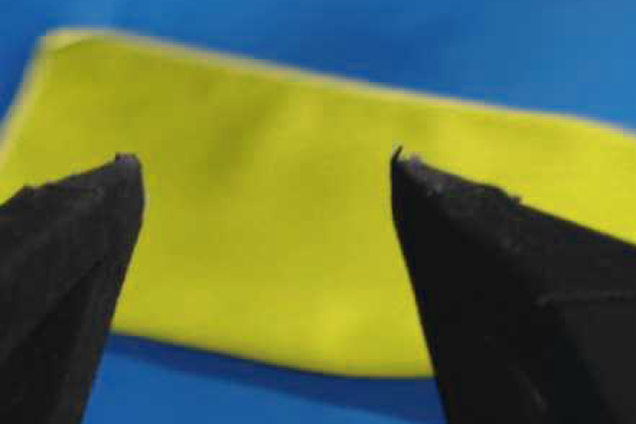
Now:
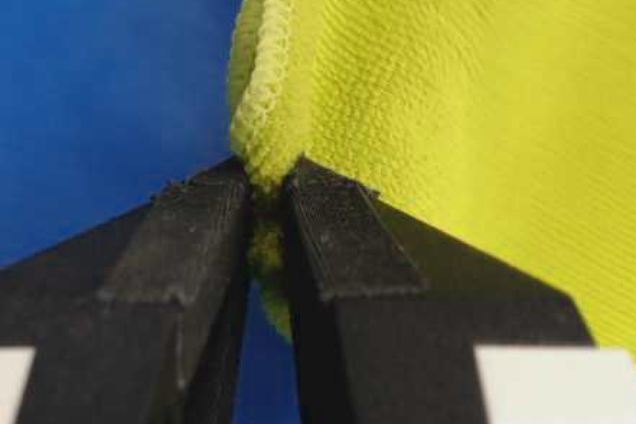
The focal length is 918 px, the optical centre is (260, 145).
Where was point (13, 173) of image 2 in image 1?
out of view
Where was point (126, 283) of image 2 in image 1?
on the gripper
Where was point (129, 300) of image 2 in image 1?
on the gripper
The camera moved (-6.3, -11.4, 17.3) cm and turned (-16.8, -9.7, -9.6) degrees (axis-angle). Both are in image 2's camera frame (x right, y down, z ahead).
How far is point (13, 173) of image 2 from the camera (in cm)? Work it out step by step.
Match in image 1: out of view, so can't triangulate
Depth ≈ 22.5 cm
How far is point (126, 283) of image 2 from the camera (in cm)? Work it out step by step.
Match in image 1: it moves with the camera, so can't triangulate
Depth ≈ 8.4 cm
